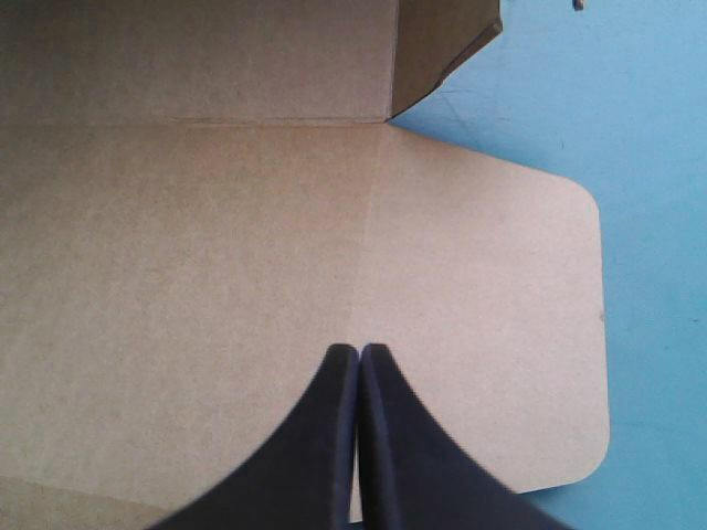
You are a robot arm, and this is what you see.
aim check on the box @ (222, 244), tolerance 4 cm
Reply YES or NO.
NO
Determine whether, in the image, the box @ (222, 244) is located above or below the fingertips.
above
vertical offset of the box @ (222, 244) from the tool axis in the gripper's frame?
down by 24 mm
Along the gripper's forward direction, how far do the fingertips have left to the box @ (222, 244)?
148 mm
